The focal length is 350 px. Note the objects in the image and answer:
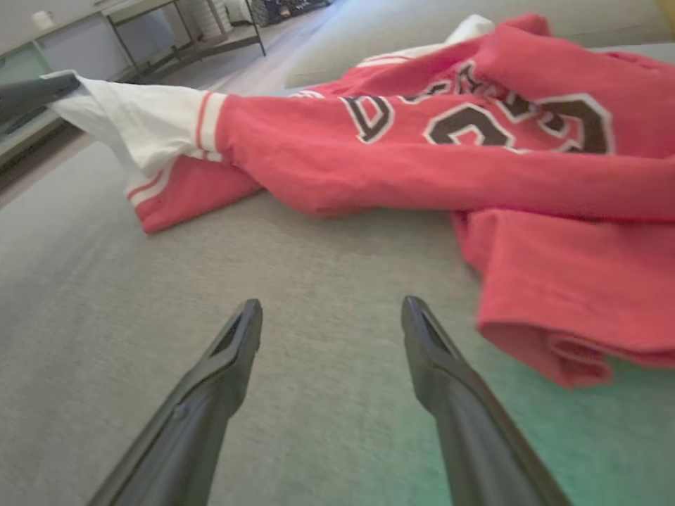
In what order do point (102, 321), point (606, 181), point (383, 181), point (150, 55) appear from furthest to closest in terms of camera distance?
point (150, 55)
point (102, 321)
point (383, 181)
point (606, 181)

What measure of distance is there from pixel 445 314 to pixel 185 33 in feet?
10.98

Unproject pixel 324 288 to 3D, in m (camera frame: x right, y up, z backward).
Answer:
(-0.006, -0.017, -0.163)

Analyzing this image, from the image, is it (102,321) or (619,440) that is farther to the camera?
(102,321)

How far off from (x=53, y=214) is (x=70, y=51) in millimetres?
2272

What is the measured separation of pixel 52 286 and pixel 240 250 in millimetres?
150

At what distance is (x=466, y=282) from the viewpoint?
14.5 centimetres

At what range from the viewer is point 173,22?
8.647 ft

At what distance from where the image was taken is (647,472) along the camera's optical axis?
0.296 feet

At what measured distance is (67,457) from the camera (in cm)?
14.7

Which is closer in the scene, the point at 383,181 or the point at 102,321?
the point at 383,181

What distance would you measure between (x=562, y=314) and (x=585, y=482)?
0.157 ft

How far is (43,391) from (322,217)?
181 millimetres

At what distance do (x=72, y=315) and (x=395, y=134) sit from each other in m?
0.23

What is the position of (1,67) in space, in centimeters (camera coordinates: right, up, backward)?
(-161.9, 90.0, -161.1)

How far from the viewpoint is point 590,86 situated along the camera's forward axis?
15.8 centimetres

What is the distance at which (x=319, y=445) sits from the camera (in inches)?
4.68

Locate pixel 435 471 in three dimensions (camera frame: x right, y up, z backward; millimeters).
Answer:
(31, -69, -105)

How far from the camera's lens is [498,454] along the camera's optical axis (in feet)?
0.20

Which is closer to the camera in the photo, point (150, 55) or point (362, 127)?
point (362, 127)

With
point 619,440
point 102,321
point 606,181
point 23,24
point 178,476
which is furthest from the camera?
point 23,24

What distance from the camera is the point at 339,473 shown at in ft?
0.37

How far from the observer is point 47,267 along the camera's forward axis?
0.25 meters
